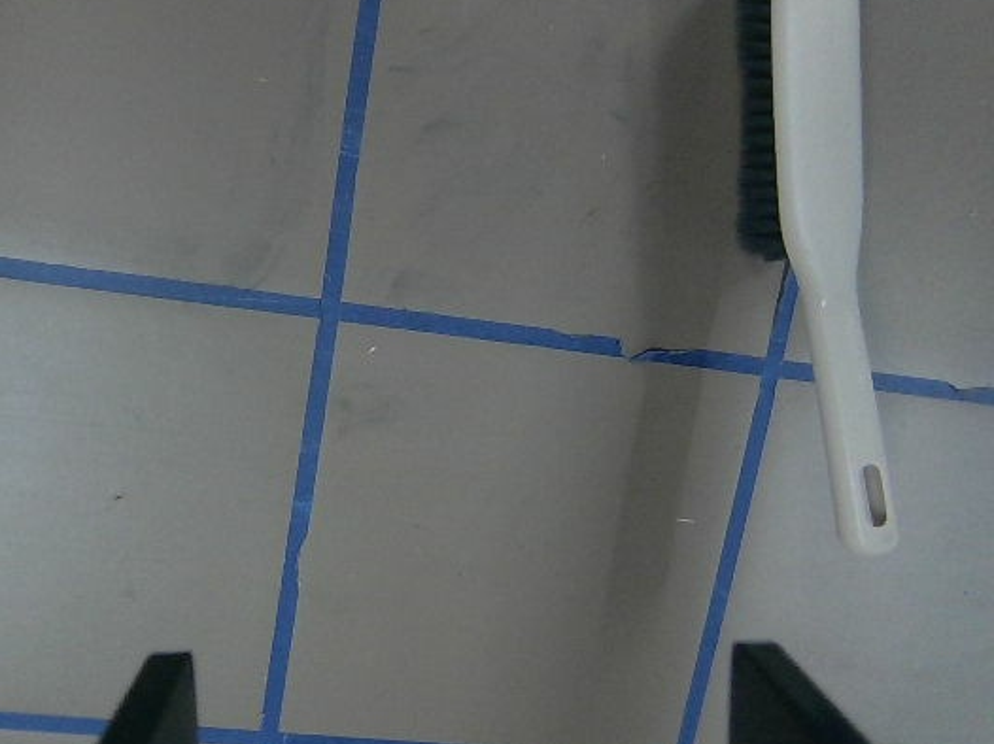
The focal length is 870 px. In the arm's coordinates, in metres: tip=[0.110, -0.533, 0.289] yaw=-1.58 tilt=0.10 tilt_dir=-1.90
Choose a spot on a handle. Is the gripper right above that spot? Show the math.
Handle: at (866, 518)
Where the gripper would land: (363, 393)
Error right in the image ≈ 0.220 m
Error up in the image ≈ -0.051 m
Image right, in the arm's axes = (cos(yaw), sin(yaw)) = (cos(-1.58), sin(-1.58)) = (-0.009, -1.000)
Image up, in the arm's axes = (-sin(yaw), cos(yaw)) = (1.000, -0.009)
Move = error right · image right + error up · image up = 0.220 · (-0.009, -1.000) + (-0.051) · (1.000, -0.009) = (-0.053, -0.220) m
Goal = tip + move = (0.110, -0.533) + (-0.053, -0.220) = (0.057, -0.753) m
Distance to move = √((-0.053)² + (-0.220)²) = 0.226 m
Lined up (within 0.02 m)? 0.226 ≥ 0.02, so no
